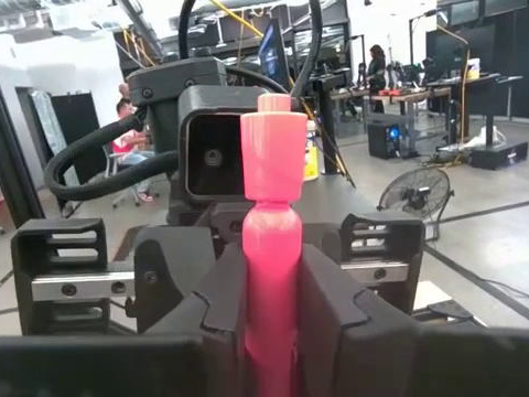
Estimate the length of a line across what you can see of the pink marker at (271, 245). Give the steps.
Physical size ≈ 1.5 cm
Opposite edges: (244, 245), (301, 245)
Size in pixels = 301 − 244 = 57 px
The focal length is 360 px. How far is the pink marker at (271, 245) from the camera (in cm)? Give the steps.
Distance from the camera = focal length × physical size / size in pixels = 360 × 1.5 / 57 = 9.5 cm
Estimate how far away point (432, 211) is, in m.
2.730
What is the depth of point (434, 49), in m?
4.486
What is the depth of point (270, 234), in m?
0.092
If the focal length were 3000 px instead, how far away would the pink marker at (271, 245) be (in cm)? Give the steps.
Distance from the camera = focal length × physical size / size in pixels = 3000 × 1.5 / 57 = 78.9 cm
